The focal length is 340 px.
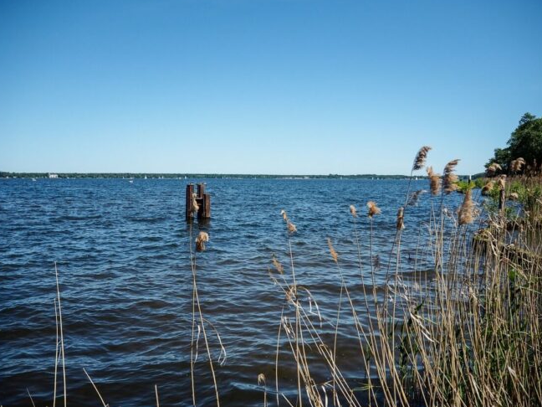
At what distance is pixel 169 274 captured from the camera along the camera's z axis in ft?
31.7

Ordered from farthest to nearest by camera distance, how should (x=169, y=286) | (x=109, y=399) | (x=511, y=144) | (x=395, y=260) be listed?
(x=511, y=144), (x=395, y=260), (x=169, y=286), (x=109, y=399)

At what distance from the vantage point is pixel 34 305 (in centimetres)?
700

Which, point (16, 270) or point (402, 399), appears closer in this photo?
point (402, 399)

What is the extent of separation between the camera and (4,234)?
15394 mm

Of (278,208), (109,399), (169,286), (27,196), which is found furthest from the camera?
(27,196)

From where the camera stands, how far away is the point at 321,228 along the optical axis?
18.8 metres

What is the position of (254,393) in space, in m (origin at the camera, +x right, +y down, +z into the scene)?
(-0.20, 2.34, 4.24)

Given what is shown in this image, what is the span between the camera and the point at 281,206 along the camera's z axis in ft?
115

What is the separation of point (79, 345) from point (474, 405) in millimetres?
5427

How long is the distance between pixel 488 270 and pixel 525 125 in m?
62.4

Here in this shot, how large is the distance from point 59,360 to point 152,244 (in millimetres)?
9454

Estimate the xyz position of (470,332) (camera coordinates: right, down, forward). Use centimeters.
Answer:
(179, 116, 308)

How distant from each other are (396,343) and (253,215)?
20.6 metres

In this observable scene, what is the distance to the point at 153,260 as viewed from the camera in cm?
1138

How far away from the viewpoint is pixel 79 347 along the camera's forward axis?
212 inches

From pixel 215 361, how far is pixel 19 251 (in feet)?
34.9

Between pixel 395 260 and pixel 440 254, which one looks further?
pixel 395 260

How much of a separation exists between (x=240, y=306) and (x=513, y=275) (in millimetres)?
4822

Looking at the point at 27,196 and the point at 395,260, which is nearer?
the point at 395,260

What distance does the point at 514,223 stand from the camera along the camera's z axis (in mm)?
4427

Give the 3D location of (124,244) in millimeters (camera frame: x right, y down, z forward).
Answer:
(-6013, 1663, 14001)

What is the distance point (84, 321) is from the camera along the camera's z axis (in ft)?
20.7
